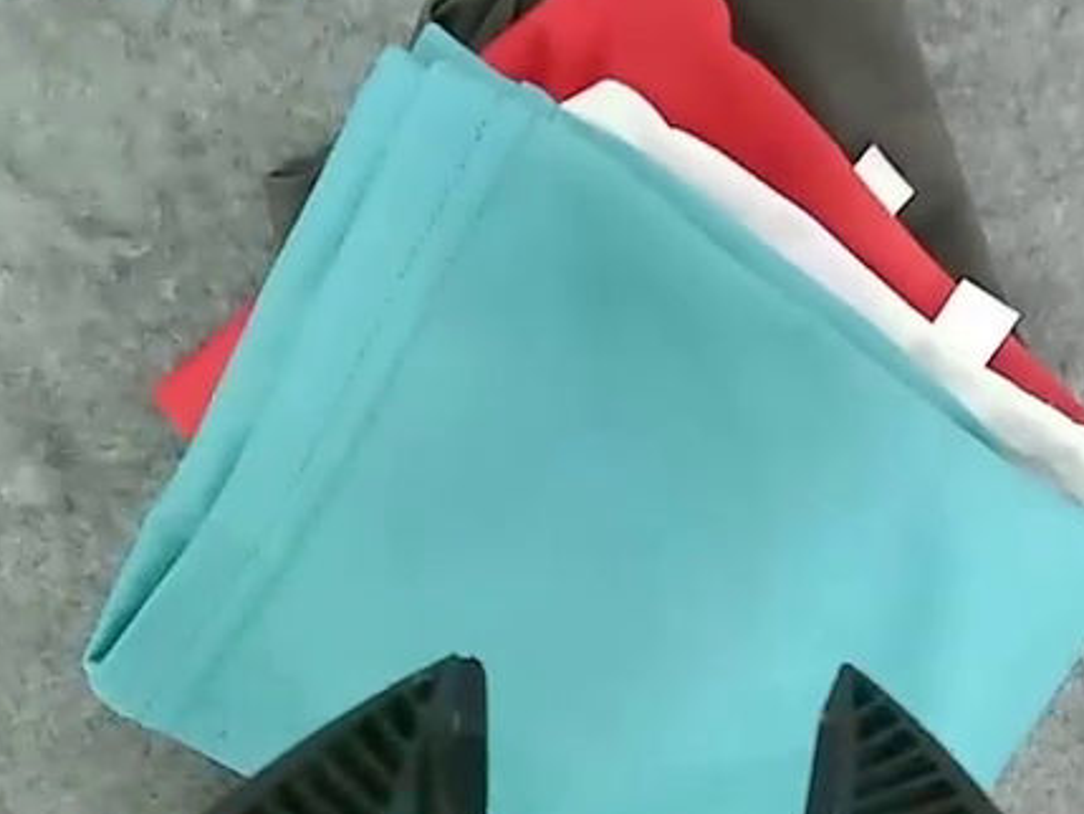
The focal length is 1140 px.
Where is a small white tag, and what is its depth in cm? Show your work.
Pixel: (875, 168)
Opposite edges: (862, 155), (904, 203)
Span in the image = √((904 - 862)² + (203 - 155)²) = 64 px
Actual span ≈ 1.4 cm
Distance from the camera = focal length · actual span / span in the image = 1140 · 1.4 / 64 = 24.9 cm
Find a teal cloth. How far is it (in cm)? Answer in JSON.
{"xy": [536, 425], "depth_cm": 20.5}
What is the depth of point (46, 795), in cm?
26.4
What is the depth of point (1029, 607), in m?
0.197
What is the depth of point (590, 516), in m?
0.210
